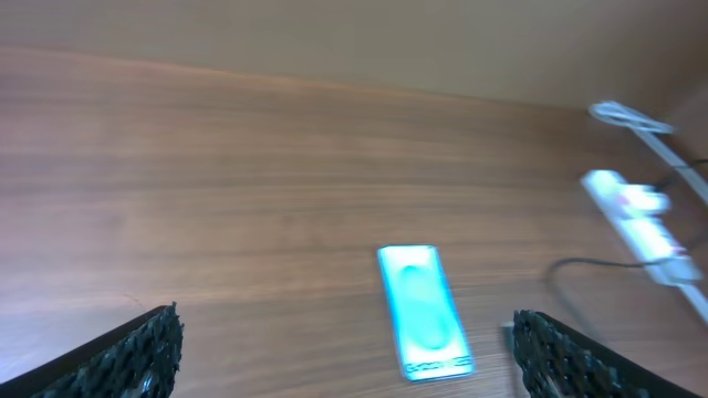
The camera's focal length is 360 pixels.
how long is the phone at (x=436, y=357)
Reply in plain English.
Measured end to end, the phone at (x=436, y=357) is approximately 141 mm.
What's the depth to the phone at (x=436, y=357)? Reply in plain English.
Measured from the camera, the phone at (x=436, y=357) is 346 mm away.
